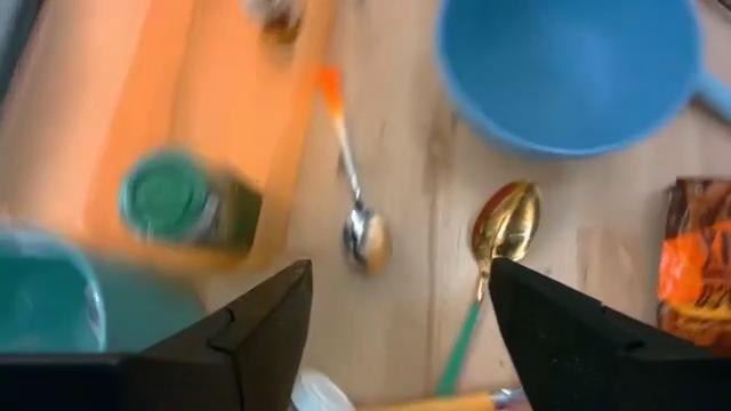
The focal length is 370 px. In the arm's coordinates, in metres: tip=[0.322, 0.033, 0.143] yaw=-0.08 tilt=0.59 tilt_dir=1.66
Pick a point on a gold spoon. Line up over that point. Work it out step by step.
Gold spoon: pixel (507, 223)
Spot straight below the gripper: (408, 285)
Error right in the picture ≈ 0.064 m
Error up in the picture ≈ 0.038 m
Picture right, in the arm's axes = (cos(yaw), sin(yaw)) = (cos(-0.08), sin(-0.08)) = (0.997, -0.080)
Picture up, in the arm's axes = (-sin(yaw), cos(yaw)) = (0.080, 0.997)
Move = error right · picture right + error up · picture up = 0.064 · (0.997, -0.080) + 0.038 · (0.080, 0.997) = (0.067, 0.033) m
Target = tip + move = (0.322, 0.033) + (0.067, 0.033) = (0.389, 0.066) m
Distance to move = √(0.067² + 0.033²) = 0.075 m
Lined up before moving (within 0.02 m)? 0.075 ≥ 0.02, so no
